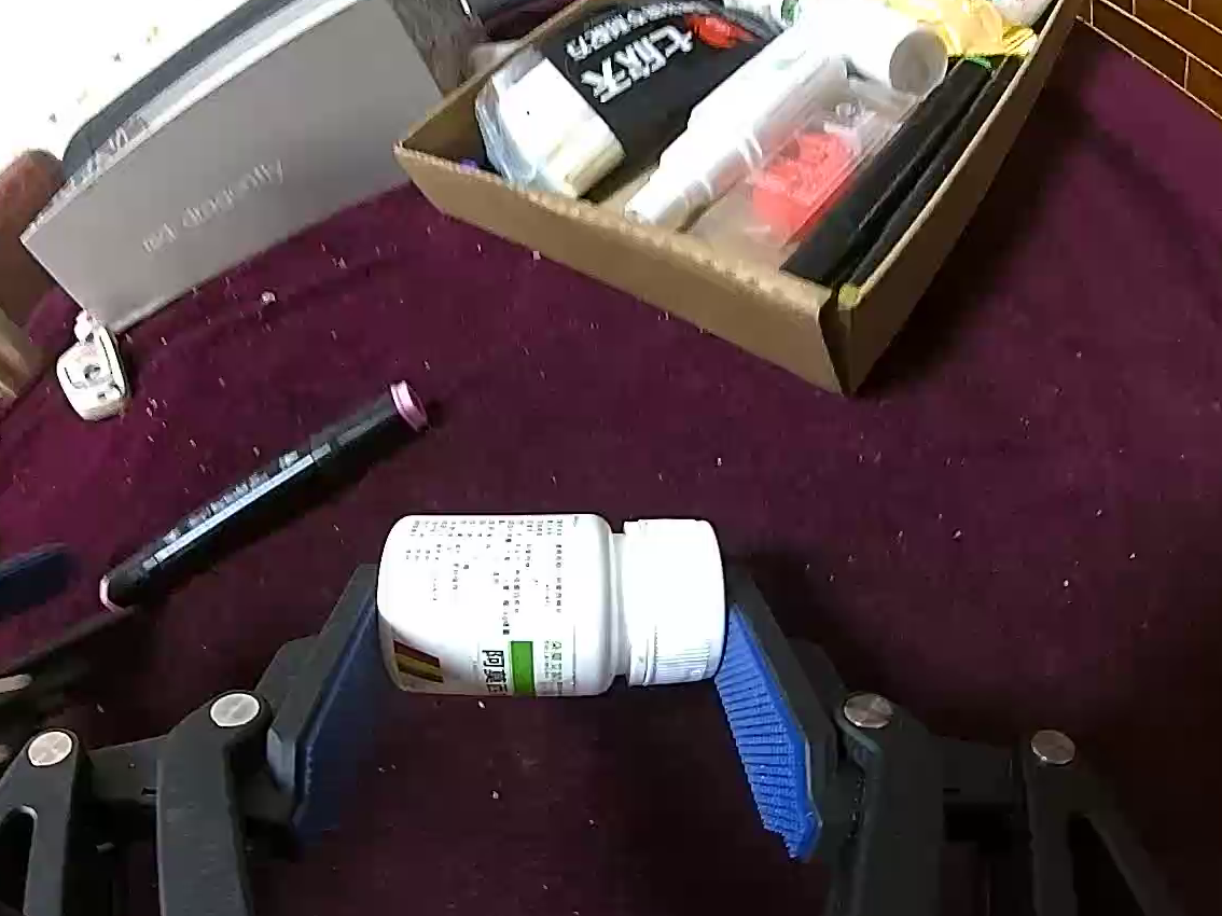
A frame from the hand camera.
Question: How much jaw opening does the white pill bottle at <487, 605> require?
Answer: Roughly 3.0 centimetres.

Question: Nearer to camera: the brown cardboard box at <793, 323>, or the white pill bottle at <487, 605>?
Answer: The white pill bottle sits closer.

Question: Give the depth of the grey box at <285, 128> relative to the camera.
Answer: The grey box at <285, 128> sits about 28.3 centimetres away.

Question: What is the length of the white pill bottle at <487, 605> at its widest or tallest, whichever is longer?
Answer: I'd say 5.6 centimetres.

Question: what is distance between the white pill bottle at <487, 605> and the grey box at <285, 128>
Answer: It's about 27.4 centimetres.

